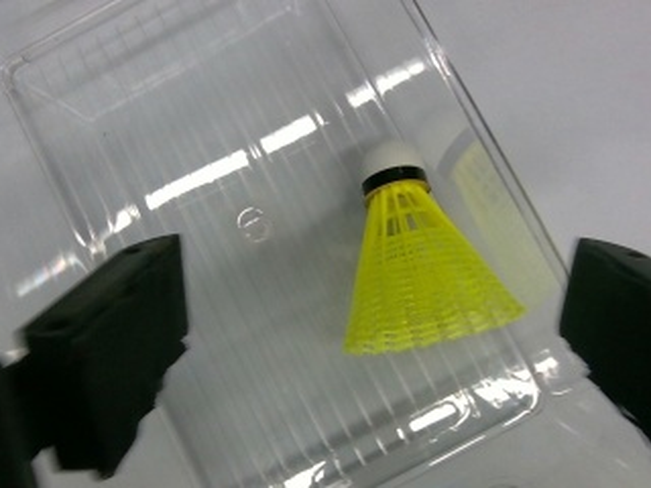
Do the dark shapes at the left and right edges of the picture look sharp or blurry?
They look blurry and out of focus.
What's the camera's distance to the spot at pixel (9, 196)? I need it in millimeters.
209 mm
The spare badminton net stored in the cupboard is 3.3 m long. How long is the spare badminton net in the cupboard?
The spare badminton net is 3.3 m long.
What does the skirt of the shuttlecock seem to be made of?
It seems to be made of plastic mesh.
I want to know how far the yellow shuttlecock at (422, 267) is from the camera. I need it in millimeters.
154 mm
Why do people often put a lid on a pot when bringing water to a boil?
A lid traps heat, so the water boils faster.
What's the depth of the spot at pixel (39, 23) in this frame? I need it in millimeters.
212 mm
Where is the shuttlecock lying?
In a clear tray
